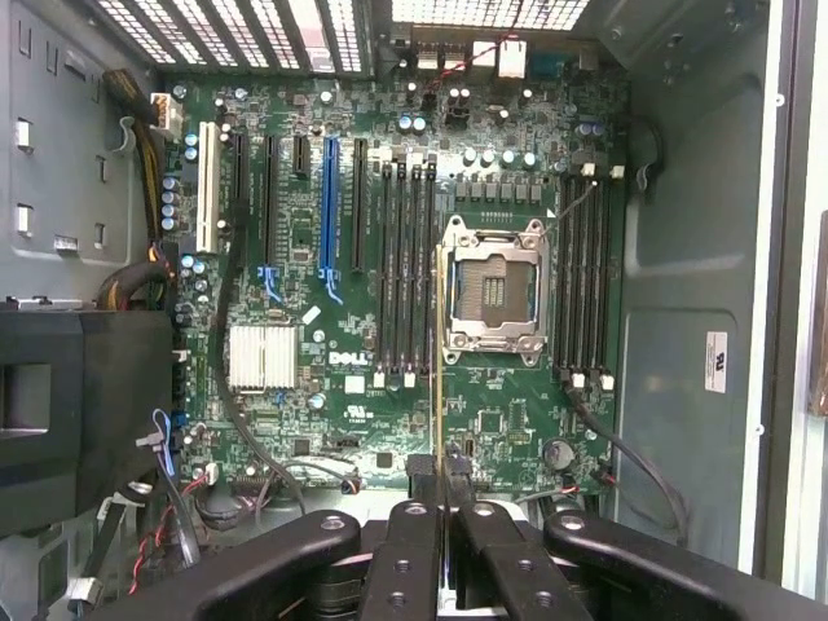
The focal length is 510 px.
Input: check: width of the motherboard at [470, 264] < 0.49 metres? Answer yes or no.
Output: yes
